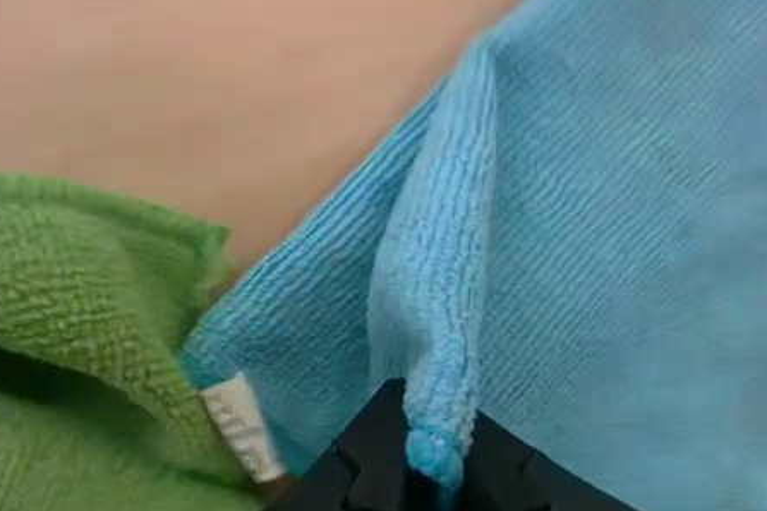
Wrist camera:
Which half of the photo would a careless crop have to discard to lose the part of the green towel at x=9, y=287, right or left? Answer: left
With 12 o'clock as straight ahead, which is closer to the direction of the small white tag at x=230, y=396 for a viewer at the camera looking where it looks: 3 o'clock or 9 o'clock? Answer: 9 o'clock
